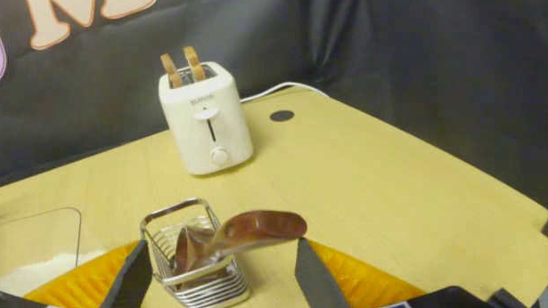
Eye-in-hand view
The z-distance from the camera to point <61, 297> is 3 inches.
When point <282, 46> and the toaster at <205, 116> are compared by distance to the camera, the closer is the toaster at <205, 116>.
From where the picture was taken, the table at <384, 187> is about 16 inches away.
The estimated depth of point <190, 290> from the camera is 8 inches.
